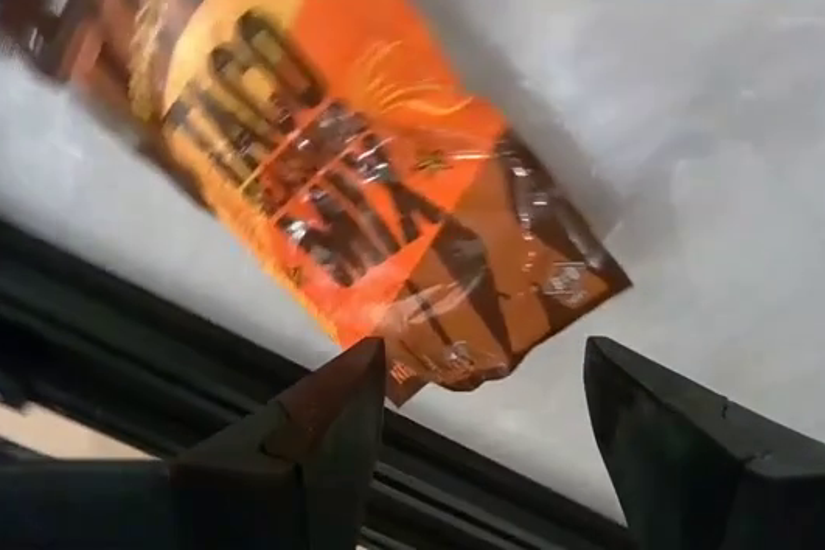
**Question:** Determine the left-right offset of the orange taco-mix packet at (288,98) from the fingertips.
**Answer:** 3.7 cm to the left

